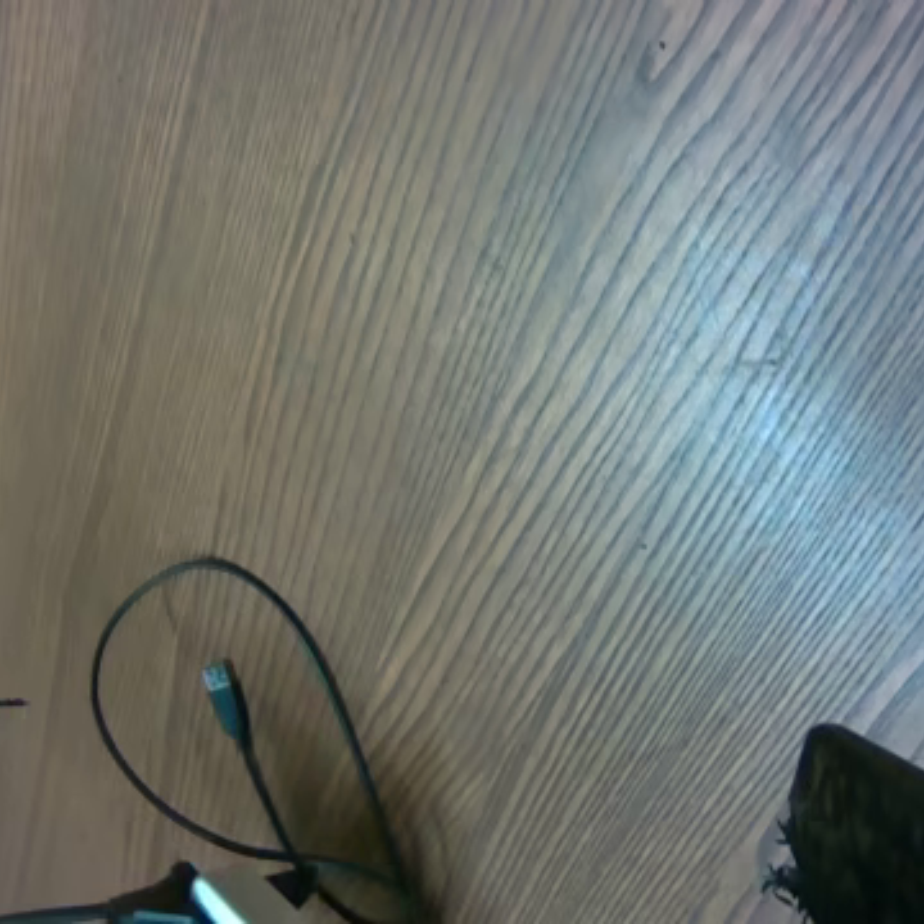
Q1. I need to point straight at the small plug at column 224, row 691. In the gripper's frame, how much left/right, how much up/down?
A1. Shift 10 cm left and 24 cm down.

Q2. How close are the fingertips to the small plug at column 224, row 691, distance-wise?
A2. It measures 40 cm.

